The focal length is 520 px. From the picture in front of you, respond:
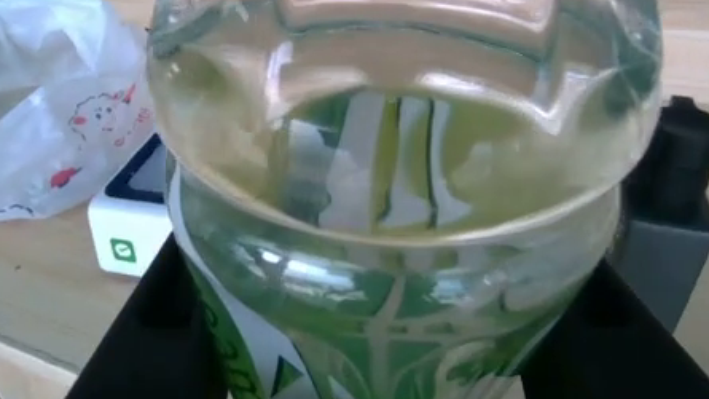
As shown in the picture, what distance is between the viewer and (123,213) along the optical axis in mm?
326

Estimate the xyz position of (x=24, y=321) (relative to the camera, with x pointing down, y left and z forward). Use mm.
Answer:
(79, 212, 328)

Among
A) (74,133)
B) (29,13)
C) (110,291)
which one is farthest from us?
(29,13)

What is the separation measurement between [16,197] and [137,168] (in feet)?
0.381

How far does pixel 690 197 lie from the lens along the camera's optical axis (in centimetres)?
22.7

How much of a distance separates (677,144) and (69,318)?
348 mm

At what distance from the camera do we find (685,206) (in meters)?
0.228

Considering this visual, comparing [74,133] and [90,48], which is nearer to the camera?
[74,133]

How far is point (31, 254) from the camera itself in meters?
0.380

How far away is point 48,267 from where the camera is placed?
0.368 m

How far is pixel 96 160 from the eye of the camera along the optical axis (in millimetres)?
430

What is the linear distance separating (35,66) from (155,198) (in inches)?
15.11

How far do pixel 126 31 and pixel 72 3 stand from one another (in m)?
0.078

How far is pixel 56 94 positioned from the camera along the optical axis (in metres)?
0.411

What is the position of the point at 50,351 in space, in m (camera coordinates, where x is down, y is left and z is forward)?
(0.091, 0.182, 0.306)

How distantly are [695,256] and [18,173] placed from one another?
43.7cm

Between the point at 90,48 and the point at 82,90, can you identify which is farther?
the point at 90,48

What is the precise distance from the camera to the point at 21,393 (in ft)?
1.133

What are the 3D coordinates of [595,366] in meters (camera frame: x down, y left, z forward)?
(0.021, -0.030, 0.067)

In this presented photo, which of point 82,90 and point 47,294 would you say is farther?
point 82,90

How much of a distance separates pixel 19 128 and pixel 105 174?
0.242 feet

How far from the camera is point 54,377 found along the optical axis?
0.305 metres

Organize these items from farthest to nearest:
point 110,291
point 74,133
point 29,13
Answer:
point 29,13, point 74,133, point 110,291
